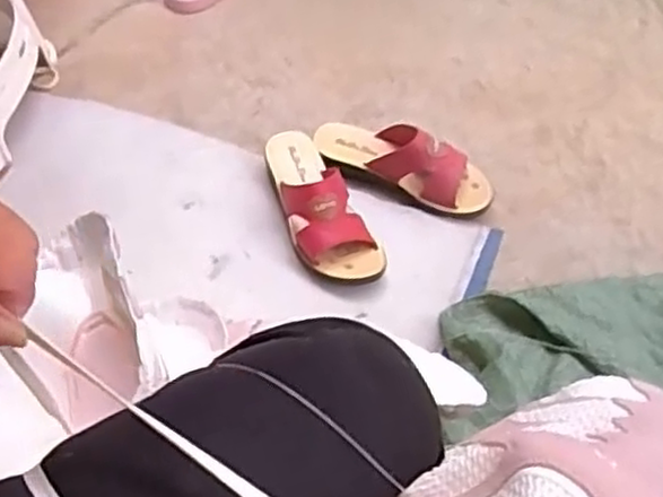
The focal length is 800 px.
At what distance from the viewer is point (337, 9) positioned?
49.82 inches

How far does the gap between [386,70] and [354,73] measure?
47mm

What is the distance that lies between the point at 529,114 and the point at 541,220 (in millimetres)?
185

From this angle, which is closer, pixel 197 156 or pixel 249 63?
pixel 197 156

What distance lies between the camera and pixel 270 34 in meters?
1.205

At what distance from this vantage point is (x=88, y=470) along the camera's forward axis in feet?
1.112

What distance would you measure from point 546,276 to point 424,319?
0.542ft

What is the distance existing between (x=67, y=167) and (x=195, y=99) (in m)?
0.197

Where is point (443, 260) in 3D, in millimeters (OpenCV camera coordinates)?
(129, 14, 928)

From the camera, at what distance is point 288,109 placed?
1.078m

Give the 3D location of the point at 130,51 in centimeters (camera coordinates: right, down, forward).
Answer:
(-29.1, -28.5, 114.9)

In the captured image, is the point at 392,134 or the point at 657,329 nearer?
the point at 657,329

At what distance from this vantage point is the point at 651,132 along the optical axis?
42.74 inches

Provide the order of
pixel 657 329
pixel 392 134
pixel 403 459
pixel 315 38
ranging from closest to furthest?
pixel 403 459 < pixel 657 329 < pixel 392 134 < pixel 315 38

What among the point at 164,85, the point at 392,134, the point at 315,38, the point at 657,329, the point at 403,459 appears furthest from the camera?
the point at 315,38

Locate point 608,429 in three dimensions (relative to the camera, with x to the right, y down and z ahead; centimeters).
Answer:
(14.1, 9.3, 41.4)

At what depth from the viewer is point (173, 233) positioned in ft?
3.135

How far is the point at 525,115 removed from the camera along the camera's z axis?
1.106 m

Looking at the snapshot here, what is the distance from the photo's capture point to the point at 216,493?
0.308 meters

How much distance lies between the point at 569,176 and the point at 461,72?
228 millimetres

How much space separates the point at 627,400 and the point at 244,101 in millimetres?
759

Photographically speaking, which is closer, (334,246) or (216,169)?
(334,246)

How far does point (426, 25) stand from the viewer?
1.234m
